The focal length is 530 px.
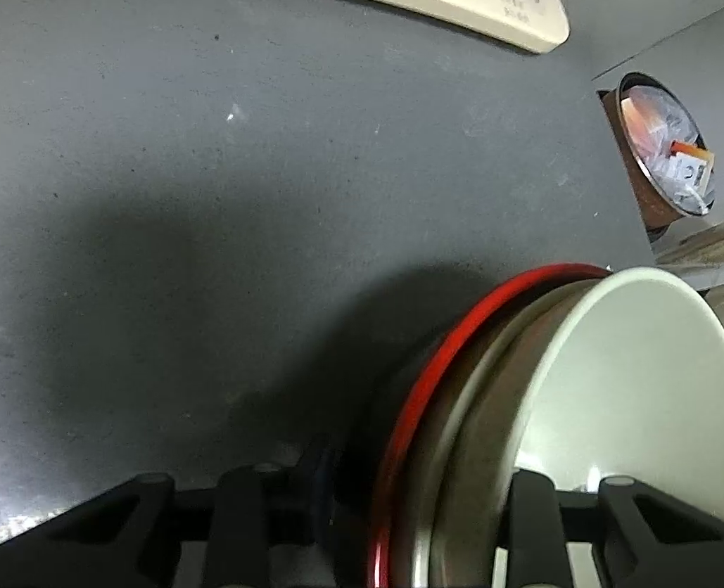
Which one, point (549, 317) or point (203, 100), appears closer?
point (549, 317)

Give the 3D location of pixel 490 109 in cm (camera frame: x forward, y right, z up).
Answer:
(27.1, 6.9, 10.2)

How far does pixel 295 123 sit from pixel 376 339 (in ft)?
0.31

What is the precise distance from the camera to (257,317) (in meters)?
0.18

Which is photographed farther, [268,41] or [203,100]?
[268,41]

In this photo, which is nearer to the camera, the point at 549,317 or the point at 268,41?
the point at 549,317

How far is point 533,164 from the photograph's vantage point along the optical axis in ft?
0.92

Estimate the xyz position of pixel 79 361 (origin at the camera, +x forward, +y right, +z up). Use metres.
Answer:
(0.151, -0.091, -0.021)

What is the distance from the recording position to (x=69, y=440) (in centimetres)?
14.4

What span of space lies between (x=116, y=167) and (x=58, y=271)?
4.3 cm

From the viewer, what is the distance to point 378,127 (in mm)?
230

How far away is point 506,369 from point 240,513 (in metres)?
0.07

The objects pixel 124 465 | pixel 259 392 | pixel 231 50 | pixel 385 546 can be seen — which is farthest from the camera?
pixel 231 50

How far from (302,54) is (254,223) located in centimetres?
8.7

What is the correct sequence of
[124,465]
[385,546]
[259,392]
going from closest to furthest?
[385,546]
[124,465]
[259,392]

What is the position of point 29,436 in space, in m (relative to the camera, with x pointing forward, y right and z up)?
(0.138, -0.106, -0.043)

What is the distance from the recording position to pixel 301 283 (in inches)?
7.69

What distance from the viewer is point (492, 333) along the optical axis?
12.8 centimetres

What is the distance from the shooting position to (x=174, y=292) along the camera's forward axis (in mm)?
171

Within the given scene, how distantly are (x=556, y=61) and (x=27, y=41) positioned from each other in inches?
12.47

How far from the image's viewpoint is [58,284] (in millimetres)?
153

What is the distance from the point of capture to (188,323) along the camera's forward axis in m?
0.17

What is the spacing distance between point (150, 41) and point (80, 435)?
0.501 feet
